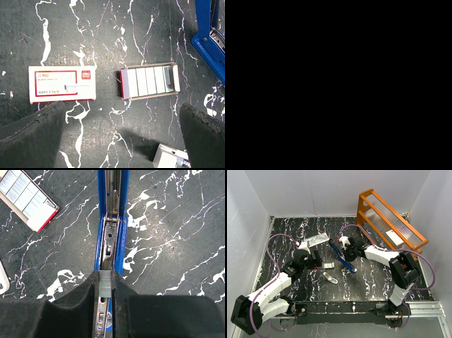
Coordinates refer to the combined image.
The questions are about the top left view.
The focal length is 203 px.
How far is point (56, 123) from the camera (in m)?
0.130
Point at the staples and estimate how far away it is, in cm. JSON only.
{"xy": [150, 80], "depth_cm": 26.1}
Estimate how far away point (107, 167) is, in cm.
24.6
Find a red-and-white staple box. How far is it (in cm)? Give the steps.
Pixel: (62, 84)
Endpoints: (29, 84), (95, 84)
Size in the image = 95 - 29 = 66 px
Real size ~ 6.8 cm
Depth = focal length * real size / size in the image = 203 * 6.8 / 66 = 20.9 cm
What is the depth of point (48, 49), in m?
0.225
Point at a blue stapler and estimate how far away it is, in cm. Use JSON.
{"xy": [205, 10], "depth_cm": 23.2}
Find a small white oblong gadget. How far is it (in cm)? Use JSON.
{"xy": [171, 160], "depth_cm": 19.8}
